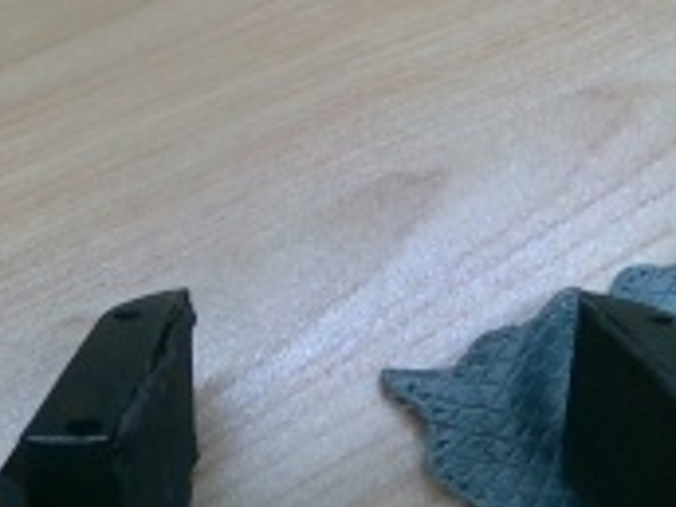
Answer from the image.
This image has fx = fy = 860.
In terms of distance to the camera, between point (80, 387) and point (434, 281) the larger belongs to point (434, 281).
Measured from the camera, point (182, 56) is 14 centimetres away.
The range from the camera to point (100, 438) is 6 centimetres.
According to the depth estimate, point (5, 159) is 13 centimetres from the camera.
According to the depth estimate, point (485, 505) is 10 centimetres from the camera.
